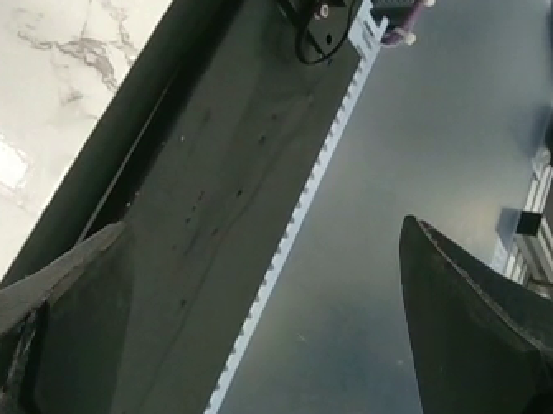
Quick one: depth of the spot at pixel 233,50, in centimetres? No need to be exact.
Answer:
35 centimetres.
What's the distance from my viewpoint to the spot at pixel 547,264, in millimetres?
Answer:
790 millimetres.
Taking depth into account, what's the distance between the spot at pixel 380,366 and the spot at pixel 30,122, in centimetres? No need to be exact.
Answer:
37 centimetres.
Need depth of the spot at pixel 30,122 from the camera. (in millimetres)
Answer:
263 millimetres.
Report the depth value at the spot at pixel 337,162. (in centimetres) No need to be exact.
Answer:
44 centimetres.
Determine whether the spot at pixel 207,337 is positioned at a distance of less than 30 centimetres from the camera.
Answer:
No.
